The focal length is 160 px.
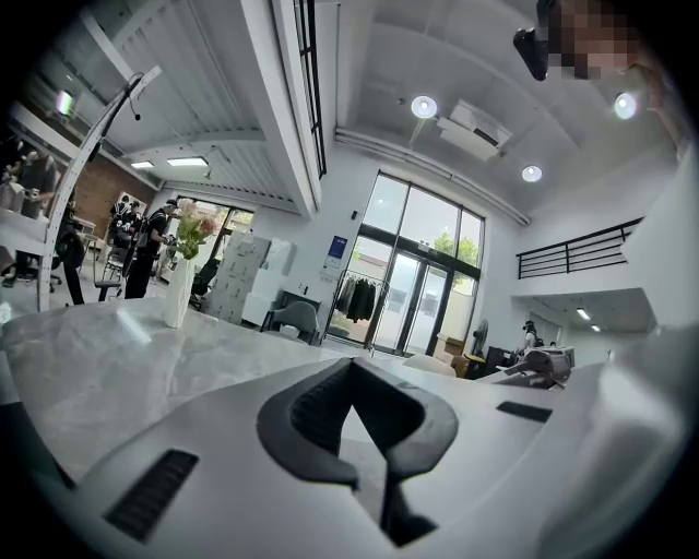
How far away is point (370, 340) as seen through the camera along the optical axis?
3528 mm

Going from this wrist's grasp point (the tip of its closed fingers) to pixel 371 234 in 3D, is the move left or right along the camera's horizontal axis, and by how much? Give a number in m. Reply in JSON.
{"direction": "right", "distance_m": 0.539}

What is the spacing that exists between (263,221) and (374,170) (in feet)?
9.649

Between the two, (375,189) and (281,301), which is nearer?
(281,301)

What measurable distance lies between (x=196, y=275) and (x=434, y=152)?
6.532m

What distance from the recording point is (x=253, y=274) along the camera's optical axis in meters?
2.820

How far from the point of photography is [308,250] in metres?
3.372

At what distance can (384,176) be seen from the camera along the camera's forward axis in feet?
12.979

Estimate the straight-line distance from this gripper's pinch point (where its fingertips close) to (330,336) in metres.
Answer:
3.592

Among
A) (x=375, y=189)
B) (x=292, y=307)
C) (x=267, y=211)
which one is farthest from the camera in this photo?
(x=375, y=189)

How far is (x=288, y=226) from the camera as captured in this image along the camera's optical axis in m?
3.400

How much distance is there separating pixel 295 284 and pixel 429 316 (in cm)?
316.7

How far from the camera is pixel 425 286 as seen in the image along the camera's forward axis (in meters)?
3.770

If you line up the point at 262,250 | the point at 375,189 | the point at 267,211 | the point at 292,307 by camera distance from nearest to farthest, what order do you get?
the point at 292,307
the point at 262,250
the point at 267,211
the point at 375,189

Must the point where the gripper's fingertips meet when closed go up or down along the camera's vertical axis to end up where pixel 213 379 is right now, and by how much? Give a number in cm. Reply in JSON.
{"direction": "down", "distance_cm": 15.9}

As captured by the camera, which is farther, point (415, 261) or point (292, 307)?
point (415, 261)

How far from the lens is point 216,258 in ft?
11.504

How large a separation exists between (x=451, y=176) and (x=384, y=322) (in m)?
4.114

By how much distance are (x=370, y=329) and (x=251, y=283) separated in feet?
8.578

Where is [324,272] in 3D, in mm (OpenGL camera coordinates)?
(-474, 142, -3348)

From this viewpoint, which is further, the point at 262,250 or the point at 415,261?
the point at 415,261

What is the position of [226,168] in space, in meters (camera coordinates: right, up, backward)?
(-2.422, 2.214, -2.495)

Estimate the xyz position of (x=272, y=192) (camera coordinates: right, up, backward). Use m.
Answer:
(-1.654, 1.902, -3.203)

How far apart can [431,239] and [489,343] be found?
311.2cm

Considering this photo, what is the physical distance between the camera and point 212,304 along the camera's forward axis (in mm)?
2687

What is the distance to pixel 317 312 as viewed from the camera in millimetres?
3248

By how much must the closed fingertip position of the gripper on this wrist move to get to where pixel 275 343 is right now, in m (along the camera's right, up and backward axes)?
(-0.291, -0.198, -0.486)
